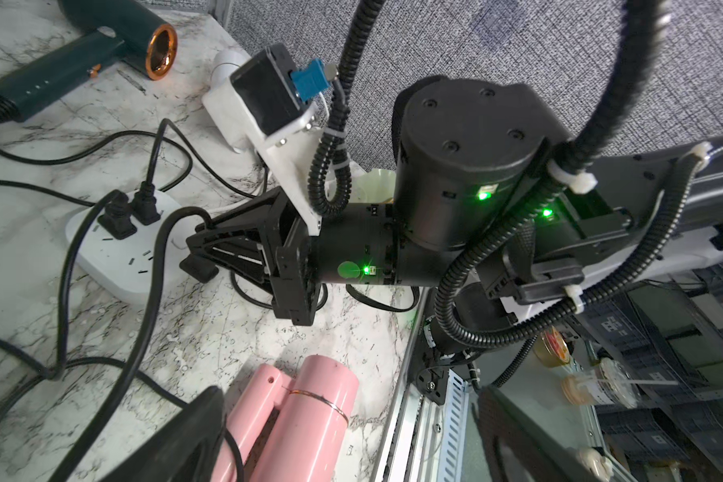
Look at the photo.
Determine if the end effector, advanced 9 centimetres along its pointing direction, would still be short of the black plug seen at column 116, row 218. Yep
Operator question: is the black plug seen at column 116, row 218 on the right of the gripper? Nope
